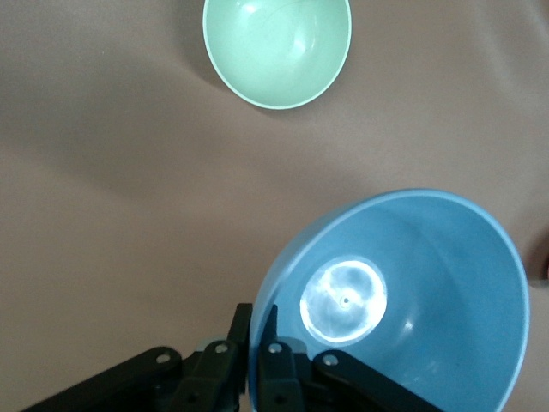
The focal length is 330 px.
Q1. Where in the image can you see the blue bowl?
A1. (412, 292)

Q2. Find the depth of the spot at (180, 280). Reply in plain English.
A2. From the viewpoint of this photo, the spot at (180, 280) is 0.424 m away.

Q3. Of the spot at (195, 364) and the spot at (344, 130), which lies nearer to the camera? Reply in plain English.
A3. Between the spot at (344, 130) and the spot at (195, 364), the nearer to the camera turns out to be the spot at (195, 364).

